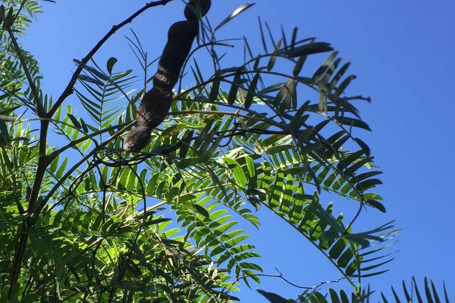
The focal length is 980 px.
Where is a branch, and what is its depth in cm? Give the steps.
Location: (47, 121)
Edge pixels: (8, 296), (149, 4)
Apparent size = √((149 - 8)² + (296 - 4)²) = 324 px
True size ≈ 21.4 cm
Depth = focal length · true size / apparent size = 980 · 21.4 / 324 = 64.7 cm
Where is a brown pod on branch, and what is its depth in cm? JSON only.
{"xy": [168, 73], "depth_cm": 62.0}
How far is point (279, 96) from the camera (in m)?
0.572
